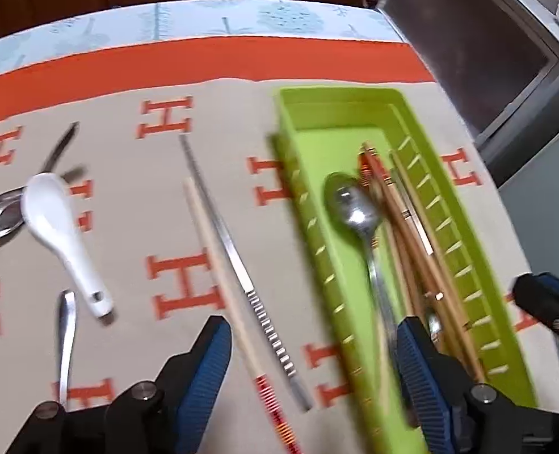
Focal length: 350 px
direct distance the surface at 501,185–the surface at 85,48: 30.2 inches
3D dist the surface at 522,179 to the surface at 125,53: 27.6 inches
the surface at 522,179 range from camera: 22.2 inches
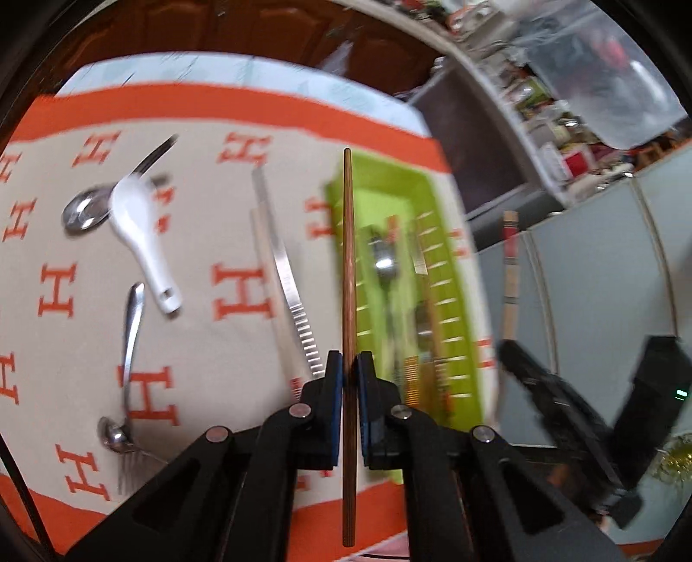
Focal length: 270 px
direct distance the surface at 435,397–the surface at 480,172: 25.4 inches
3D dist the surface at 207,269 to the surface at 487,381: 13.1 inches
the surface at 505,113 range from camera: 19.4 inches
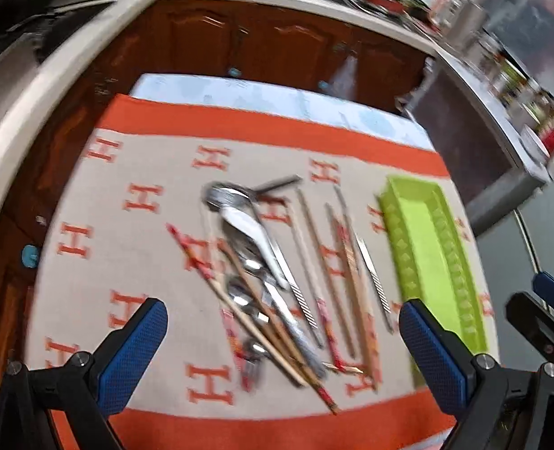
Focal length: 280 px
direct distance the surface at 509,152–the surface at 293,448: 34.1 inches
3D dist the surface at 248,336 to the surface at 200,270: 3.6 inches
the surface at 200,270 range from camera: 12.0 inches
